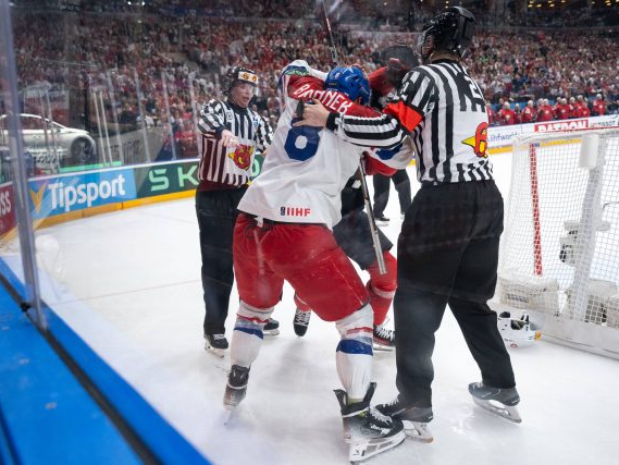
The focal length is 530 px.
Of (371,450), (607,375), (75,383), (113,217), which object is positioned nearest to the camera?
(75,383)

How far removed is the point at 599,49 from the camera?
4.15ft

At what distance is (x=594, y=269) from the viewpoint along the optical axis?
87.1 inches

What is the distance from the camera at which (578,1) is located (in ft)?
3.31

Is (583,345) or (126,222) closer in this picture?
(583,345)

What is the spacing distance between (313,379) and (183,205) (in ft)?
6.53

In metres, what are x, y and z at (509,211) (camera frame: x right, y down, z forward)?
(0.92, -0.09, 2.45)

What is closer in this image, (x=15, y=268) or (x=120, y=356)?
(x=120, y=356)

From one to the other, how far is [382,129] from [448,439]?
772 millimetres

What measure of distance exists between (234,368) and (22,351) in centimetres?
53

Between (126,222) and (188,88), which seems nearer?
(188,88)

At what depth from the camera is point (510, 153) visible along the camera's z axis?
229cm

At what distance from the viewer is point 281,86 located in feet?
4.47

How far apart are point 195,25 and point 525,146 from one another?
1.74 meters

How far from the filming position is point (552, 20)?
983 mm

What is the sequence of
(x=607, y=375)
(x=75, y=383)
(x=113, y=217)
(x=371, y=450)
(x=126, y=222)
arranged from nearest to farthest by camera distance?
(x=75, y=383) → (x=371, y=450) → (x=607, y=375) → (x=113, y=217) → (x=126, y=222)

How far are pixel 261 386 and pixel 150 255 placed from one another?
1127 mm

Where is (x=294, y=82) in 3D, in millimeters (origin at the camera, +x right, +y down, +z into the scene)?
(-38, -373, 1324)

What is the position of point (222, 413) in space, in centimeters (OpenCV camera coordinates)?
(-21, 43, 126)

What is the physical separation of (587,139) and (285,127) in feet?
4.27

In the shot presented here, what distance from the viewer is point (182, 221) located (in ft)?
10.7

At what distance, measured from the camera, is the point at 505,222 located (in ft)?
8.09

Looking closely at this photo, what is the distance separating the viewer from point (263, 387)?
1.58 metres
